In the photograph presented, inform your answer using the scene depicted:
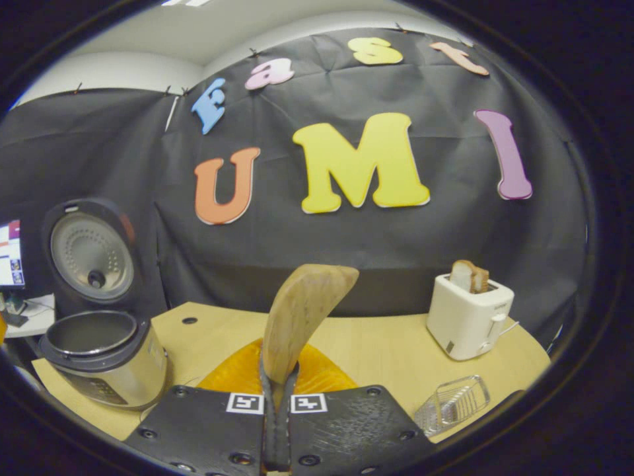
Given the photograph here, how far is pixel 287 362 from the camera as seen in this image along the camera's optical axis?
86 mm

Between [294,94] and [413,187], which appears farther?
[294,94]

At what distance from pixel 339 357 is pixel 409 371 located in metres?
0.162

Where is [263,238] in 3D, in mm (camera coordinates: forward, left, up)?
(705, 176, -1)

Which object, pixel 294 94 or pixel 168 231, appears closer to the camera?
pixel 294 94

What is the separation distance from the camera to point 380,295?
592mm

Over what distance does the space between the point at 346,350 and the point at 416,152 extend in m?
0.596

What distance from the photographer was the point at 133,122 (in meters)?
0.702

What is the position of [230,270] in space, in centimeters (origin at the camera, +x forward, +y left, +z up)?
(75.4, 31.7, -13.5)

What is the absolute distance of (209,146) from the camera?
0.799 metres

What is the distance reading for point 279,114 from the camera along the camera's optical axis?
67.1 cm

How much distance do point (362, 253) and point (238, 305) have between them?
0.523 metres

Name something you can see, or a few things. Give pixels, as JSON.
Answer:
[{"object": "wooden spoon", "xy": [298, 316]}, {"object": "chopstick holder", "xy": [452, 403]}, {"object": "rice cooker", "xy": [104, 357]}, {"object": "toaster", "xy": [469, 316]}]

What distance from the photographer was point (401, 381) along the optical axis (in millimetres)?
294

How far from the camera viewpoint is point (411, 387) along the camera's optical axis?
0.270 m

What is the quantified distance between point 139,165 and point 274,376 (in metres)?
1.236

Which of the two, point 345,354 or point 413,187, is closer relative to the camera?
point 345,354

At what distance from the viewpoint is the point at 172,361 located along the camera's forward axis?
339mm
